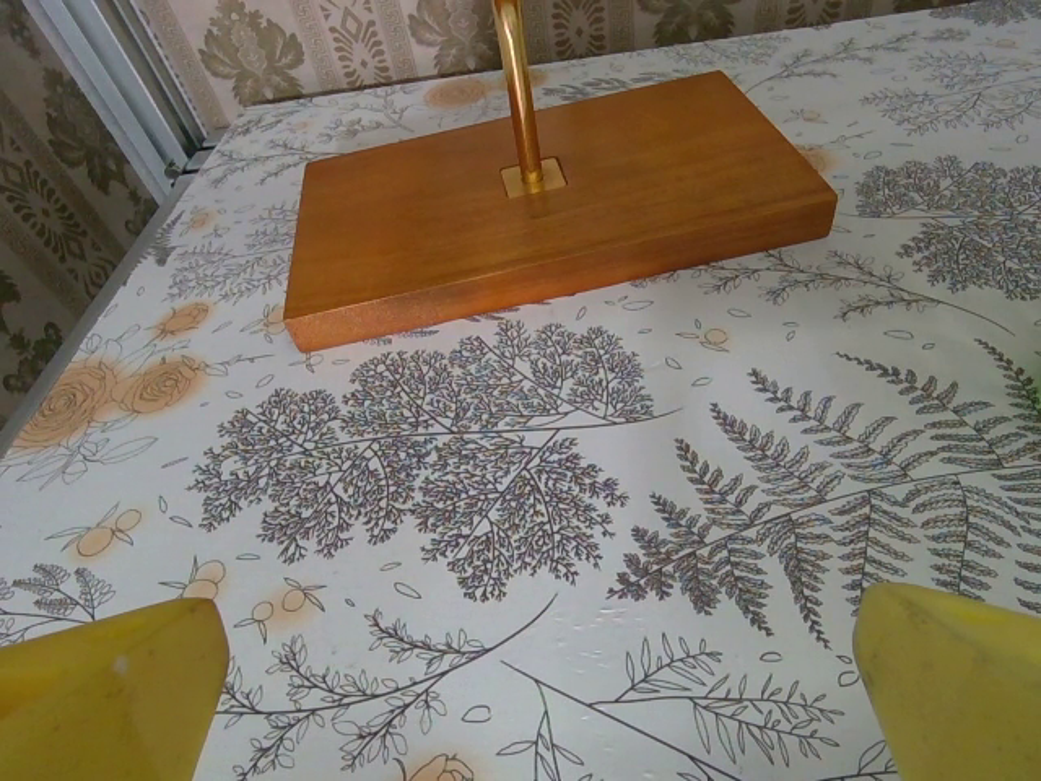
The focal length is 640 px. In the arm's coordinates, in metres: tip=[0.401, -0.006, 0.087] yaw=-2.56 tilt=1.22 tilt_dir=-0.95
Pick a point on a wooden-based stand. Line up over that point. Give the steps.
Wooden-based stand: pixel (553, 196)
Spot straight below the gripper: (580, 754)
Gap right in the picture ≈ 0.005 m (measured in the arm's xy plane; from this camera angle, the point appears left of the landing spot)
Gap up in the picture ≈ 0.199 m
Picture right, in the arm's axes = (cos(yaw), sin(yaw)) = (cos(-2.56), sin(-2.56)) = (-0.836, -0.549)
Picture up, in the arm's axes = (-sin(yaw), cos(yaw)) = (0.549, -0.836)
Move = gap right · picture right + gap up · picture up = 0.005 · (-0.836, -0.549) + 0.199 · (0.549, -0.836) = (0.105, -0.169) m
Goal = tip + move = (0.401, -0.006) + (0.105, -0.169) = (0.506, -0.175) m
Distance to move = √(0.105² + (-0.169)²) = 0.199 m
Lined up to begin with (within 0.02 m)? 0.199 ≥ 0.02, so no
